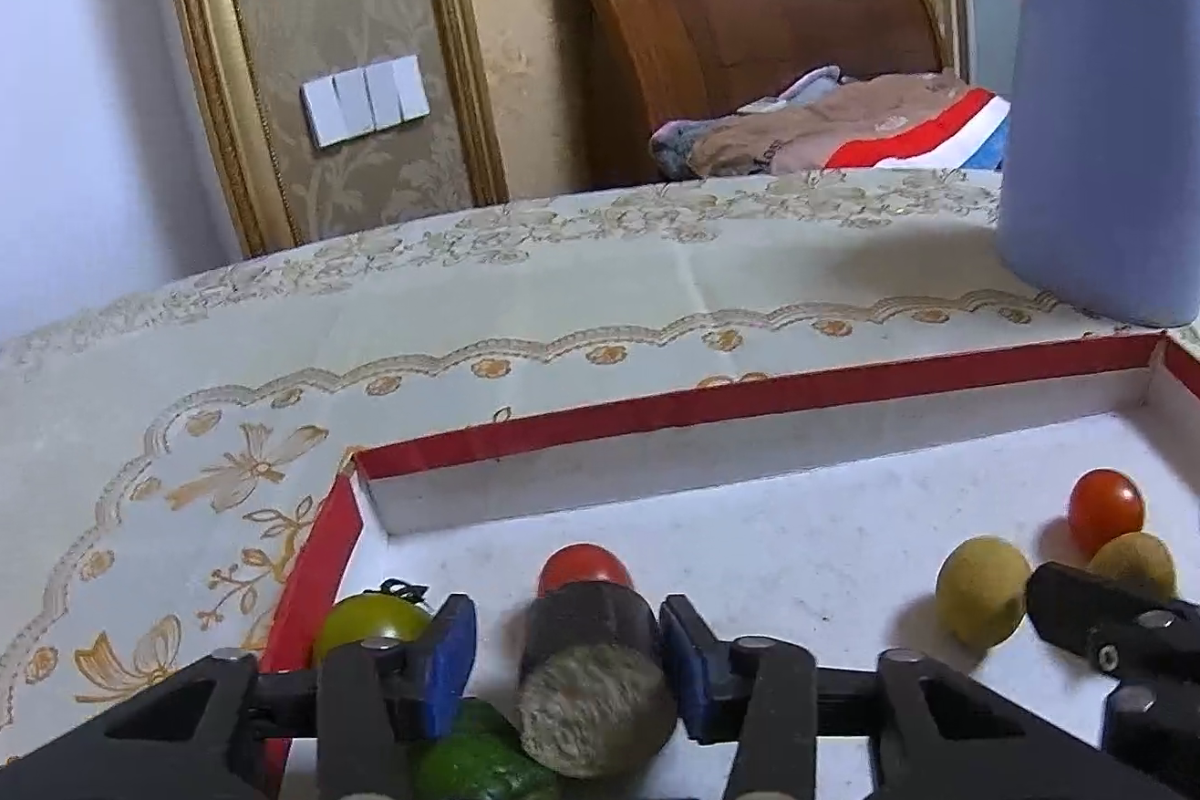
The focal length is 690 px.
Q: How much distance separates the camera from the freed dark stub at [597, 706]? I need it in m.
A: 0.118 m or so.
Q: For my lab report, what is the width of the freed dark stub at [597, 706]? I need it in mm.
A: That'd be about 26 mm.
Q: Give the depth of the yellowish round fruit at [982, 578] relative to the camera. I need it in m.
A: It's 0.145 m away.
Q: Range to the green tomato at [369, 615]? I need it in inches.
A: Close to 5.9 in.
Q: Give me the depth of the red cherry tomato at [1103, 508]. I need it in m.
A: The depth is 0.152 m.
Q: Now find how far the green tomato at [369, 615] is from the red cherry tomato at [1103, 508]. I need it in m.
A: About 0.202 m, straight-line.
